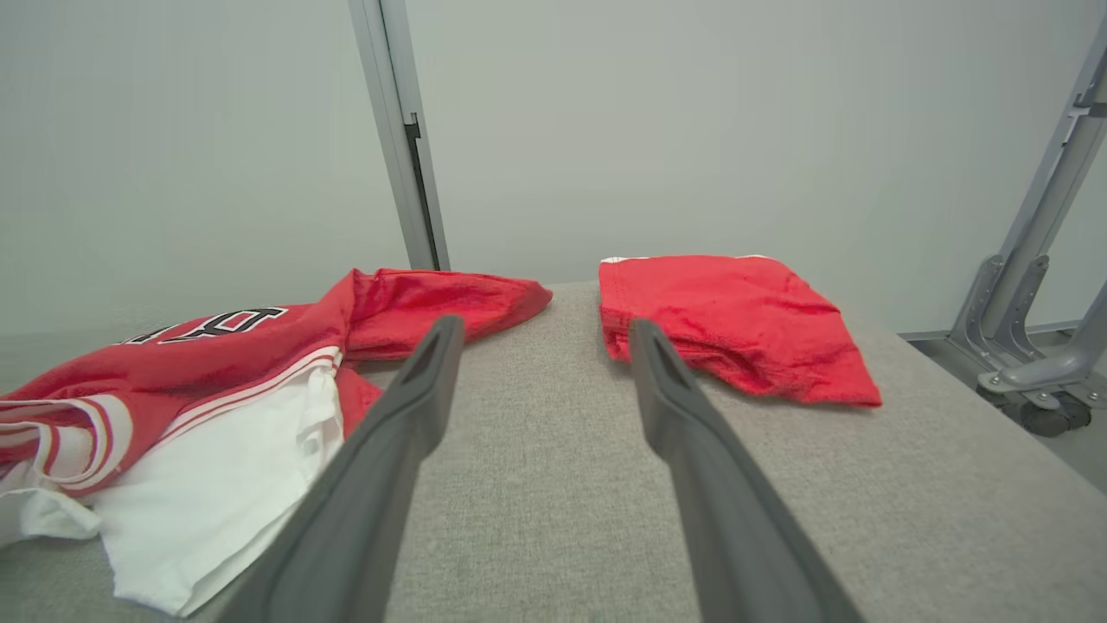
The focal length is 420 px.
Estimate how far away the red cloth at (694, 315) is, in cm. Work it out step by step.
Physical span ~ 16.4 cm
Edges: (601, 301), (852, 340)
Span in pixels = sqrt((852 - 601)**2 + (340 - 301)**2) = 254 px
Distance = focal length * physical span / span in pixels = 420 * 16.4 / 254 = 27.1 cm
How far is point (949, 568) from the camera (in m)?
0.17
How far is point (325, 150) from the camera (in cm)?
60.8
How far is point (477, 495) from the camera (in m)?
0.21
